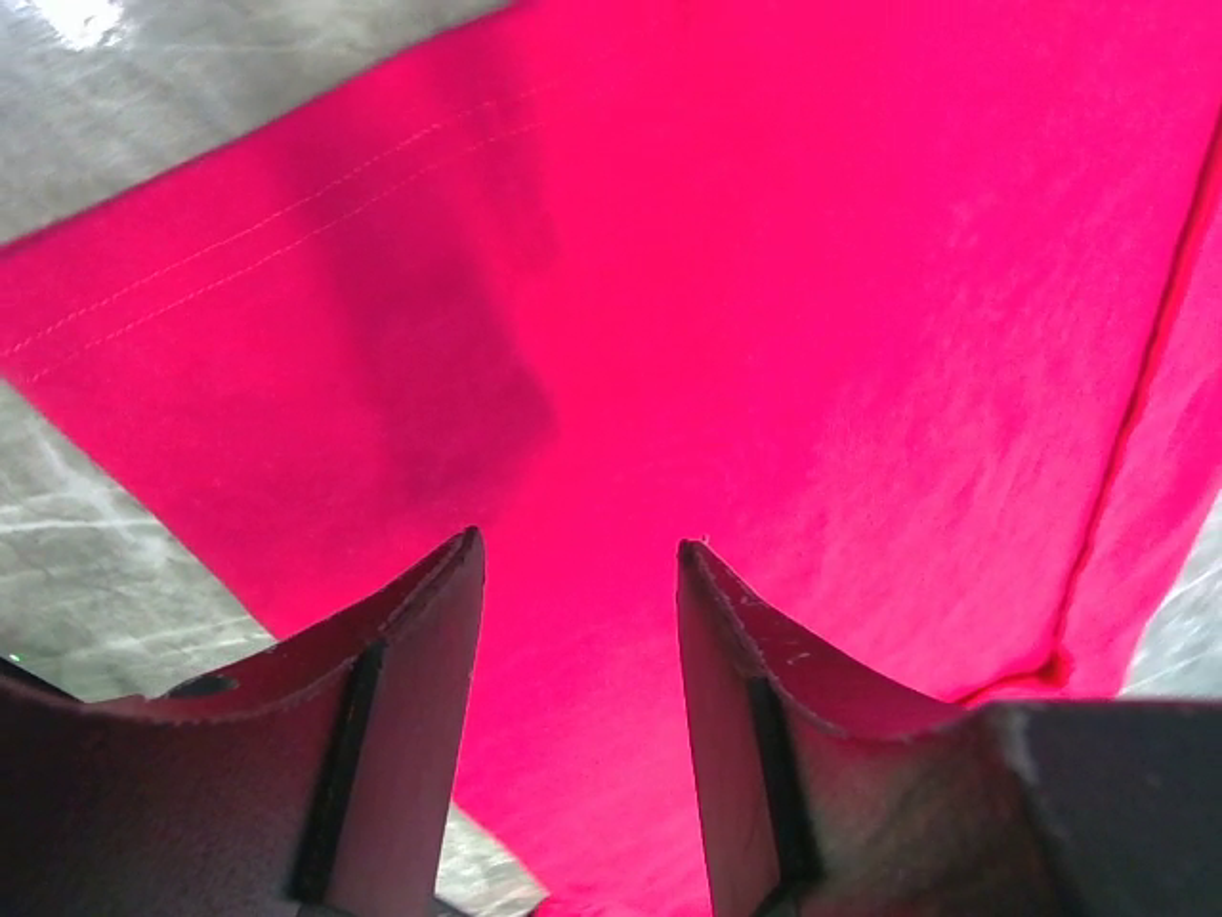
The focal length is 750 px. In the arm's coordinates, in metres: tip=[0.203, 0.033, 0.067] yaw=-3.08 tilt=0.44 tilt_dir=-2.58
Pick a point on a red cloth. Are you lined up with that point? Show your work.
Red cloth: at (604, 281)
Going straight down, the gripper lands at: (498, 394)
Offset right in the picture ≈ 0.029 m
Offset up in the picture ≈ 0.027 m
Picture right, in the arm's axes = (cos(yaw), sin(yaw)) = (cos(-3.08), sin(-3.08)) = (-0.998, -0.062)
Picture up, in the arm's axes = (-sin(yaw), cos(yaw)) = (0.062, -0.998)
Move = offset right · picture right + offset up · picture up = 0.029 · (-0.998, -0.062) + 0.027 · (0.062, -0.998) = (-0.027, -0.029) m
Target = tip + move = (0.203, 0.033) + (-0.027, -0.029) = (0.176, 0.004) m
Length of the move = √((-0.027)² + (-0.029)²) = 0.040 m
Lined up (within 0.02 m)? 0.040 ≥ 0.02, so no
